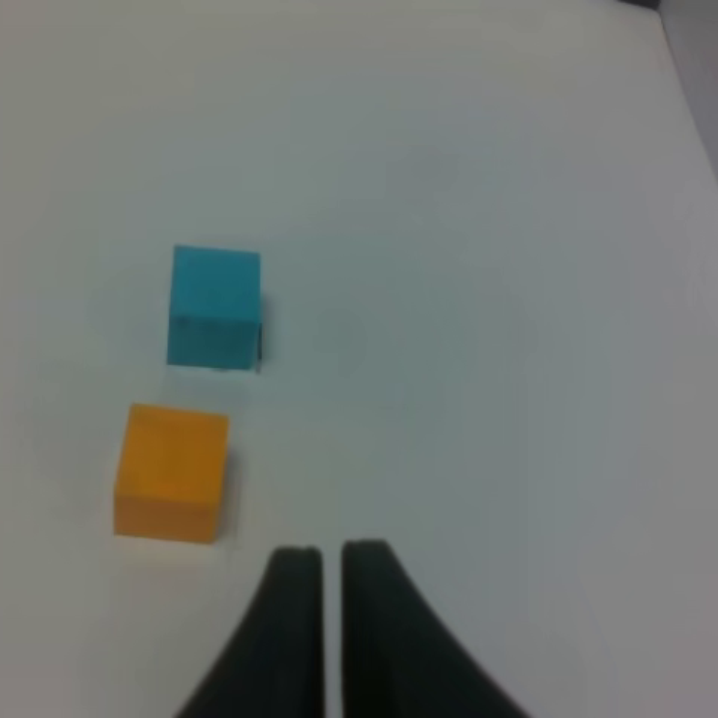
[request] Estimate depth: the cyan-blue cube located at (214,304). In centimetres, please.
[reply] 39.6 centimetres
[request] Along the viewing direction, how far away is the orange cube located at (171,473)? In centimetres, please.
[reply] 34.9 centimetres
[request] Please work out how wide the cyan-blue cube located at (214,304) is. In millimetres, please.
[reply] 41 millimetres
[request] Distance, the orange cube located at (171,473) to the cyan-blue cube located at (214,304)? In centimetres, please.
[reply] 8.4 centimetres
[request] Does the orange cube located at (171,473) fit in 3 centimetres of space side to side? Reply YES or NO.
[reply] NO
